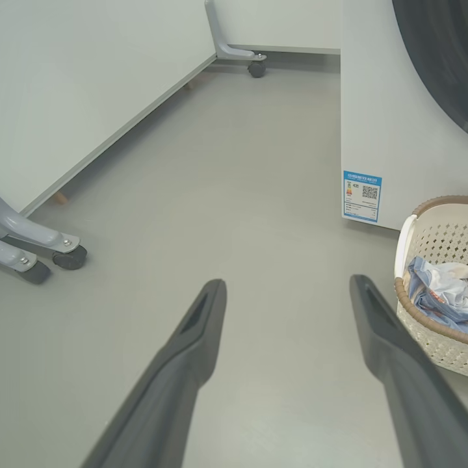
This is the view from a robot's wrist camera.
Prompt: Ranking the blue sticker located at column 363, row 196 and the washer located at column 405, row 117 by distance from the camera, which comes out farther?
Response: blue sticker

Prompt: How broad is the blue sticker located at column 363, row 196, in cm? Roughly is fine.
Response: 7

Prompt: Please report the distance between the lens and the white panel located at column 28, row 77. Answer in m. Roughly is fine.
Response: 0.65

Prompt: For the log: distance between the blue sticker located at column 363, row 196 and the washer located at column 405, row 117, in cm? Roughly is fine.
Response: 16

